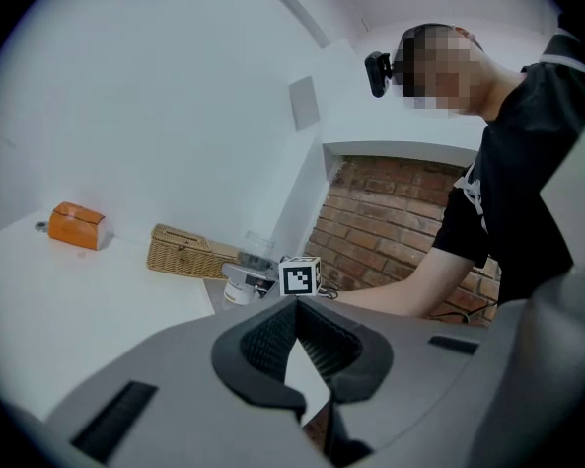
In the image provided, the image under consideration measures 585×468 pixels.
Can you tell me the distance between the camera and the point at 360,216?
1.792 ft

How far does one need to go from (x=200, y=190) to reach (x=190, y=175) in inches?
2.44

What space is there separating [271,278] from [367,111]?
0.61m

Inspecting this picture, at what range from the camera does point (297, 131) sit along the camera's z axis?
62.0 cm

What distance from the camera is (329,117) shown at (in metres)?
0.49

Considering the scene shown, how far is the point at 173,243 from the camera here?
0.34 meters

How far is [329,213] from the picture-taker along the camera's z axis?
63.9 centimetres

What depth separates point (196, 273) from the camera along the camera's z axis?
39.7cm

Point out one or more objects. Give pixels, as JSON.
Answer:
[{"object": "cup", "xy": [258, 246]}]

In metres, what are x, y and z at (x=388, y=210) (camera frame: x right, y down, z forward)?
(0.348, -0.083, 0.481)

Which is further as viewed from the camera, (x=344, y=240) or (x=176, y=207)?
(x=344, y=240)

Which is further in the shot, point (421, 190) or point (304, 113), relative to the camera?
point (304, 113)

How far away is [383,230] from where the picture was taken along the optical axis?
480 millimetres

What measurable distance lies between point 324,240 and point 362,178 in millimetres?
316

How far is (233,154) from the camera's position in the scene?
1.633 feet

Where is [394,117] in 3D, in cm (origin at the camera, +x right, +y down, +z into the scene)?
(33.4, -38.1, 35.1)

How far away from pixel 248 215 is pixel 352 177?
48.8cm

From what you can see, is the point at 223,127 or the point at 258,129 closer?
the point at 223,127
